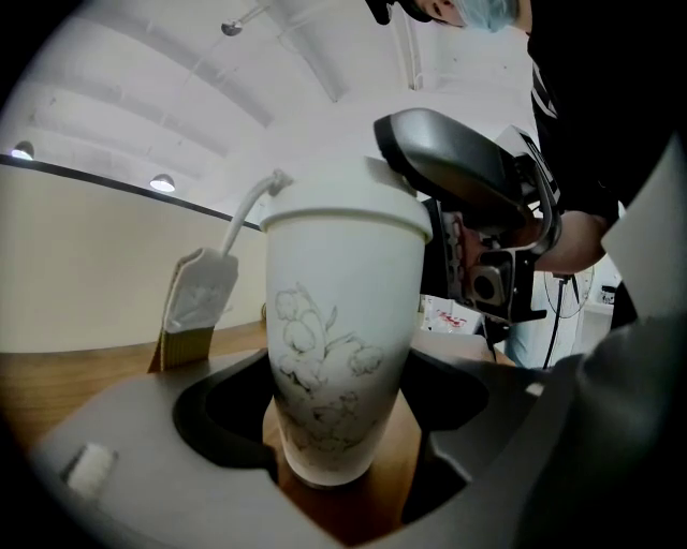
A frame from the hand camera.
### From the camera's point of view, is the bottle at column 338, row 323 more than 0.14 m away?
No.

### What's the distance to pixel column 411, row 331 from the camera position, in m?
Around 0.088 m.

### Tell me whether pixel column 224, row 335 is closer to the camera than pixel column 377, row 323.
No.

### Find the depth of pixel column 293, row 141. (Unit: m)
Around 2.085 m.

### What is the distance between the camera and pixel column 437, row 364, in m?
Around 0.073 m.

